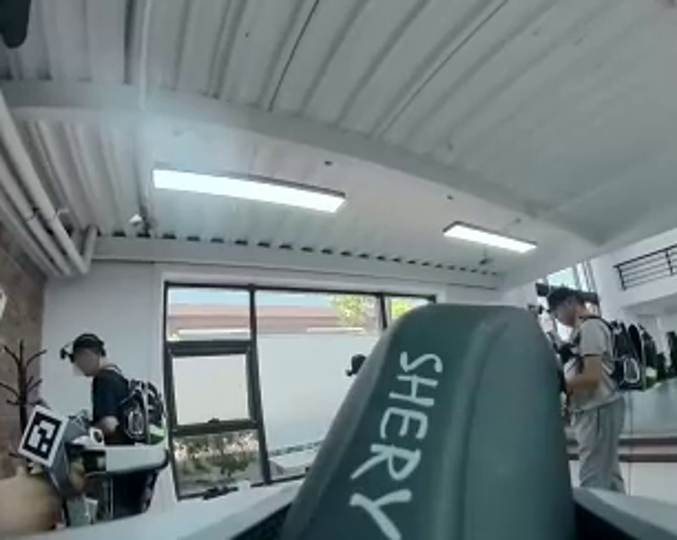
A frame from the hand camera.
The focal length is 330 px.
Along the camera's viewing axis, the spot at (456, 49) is 5.2 feet out.
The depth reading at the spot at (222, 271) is 12.1 feet.
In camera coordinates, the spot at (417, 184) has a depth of 7.9 feet.
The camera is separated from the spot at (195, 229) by 10.7 feet.
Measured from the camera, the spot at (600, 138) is 6.6 feet away.
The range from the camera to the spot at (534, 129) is 6.7 feet.
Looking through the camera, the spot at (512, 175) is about 8.4 feet away.
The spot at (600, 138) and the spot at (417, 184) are 4.9 feet apart.
